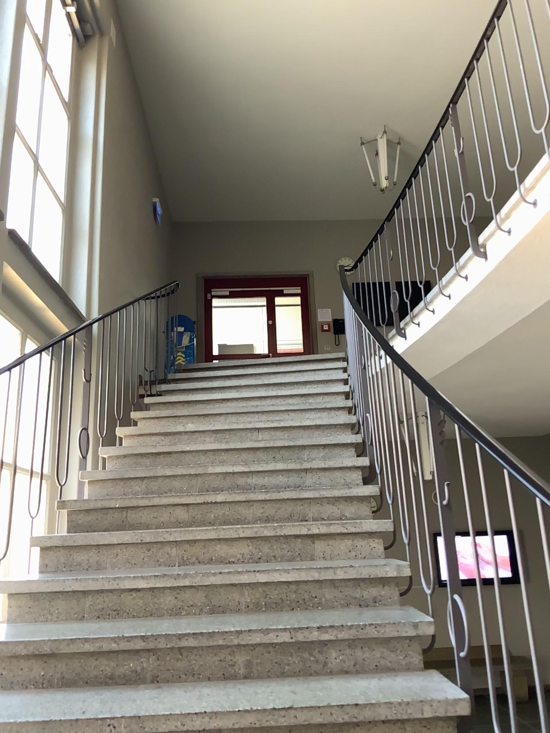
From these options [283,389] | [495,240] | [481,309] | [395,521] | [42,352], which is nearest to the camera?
[395,521]

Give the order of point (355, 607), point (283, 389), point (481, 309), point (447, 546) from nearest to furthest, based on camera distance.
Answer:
point (447, 546) < point (355, 607) < point (481, 309) < point (283, 389)

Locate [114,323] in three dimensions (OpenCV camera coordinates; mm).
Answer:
(-1114, -246, 4266)

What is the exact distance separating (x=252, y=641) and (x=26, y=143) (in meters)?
2.89

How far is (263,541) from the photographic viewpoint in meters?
2.69

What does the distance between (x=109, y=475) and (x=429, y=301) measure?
2399 millimetres

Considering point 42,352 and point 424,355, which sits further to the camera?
point 424,355

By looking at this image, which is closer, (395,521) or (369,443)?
(395,521)

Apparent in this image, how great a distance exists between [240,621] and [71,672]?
0.57m

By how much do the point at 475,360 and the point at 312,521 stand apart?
7.72 feet

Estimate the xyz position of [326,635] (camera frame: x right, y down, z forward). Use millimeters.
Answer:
(175, 918, 2020)

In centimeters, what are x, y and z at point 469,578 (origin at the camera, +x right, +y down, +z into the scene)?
(60, 67, 186)

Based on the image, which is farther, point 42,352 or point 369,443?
point 369,443

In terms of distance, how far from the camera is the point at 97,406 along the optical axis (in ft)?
12.3

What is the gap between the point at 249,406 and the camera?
4418mm

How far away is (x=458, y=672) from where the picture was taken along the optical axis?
5.94ft

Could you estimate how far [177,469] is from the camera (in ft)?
11.8

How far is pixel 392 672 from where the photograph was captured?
1.99 m

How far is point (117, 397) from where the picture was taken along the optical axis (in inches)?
166

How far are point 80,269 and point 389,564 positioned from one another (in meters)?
3.34

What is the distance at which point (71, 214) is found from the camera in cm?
468

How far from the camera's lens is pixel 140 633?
2.04 metres

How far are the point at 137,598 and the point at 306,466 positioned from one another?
142cm
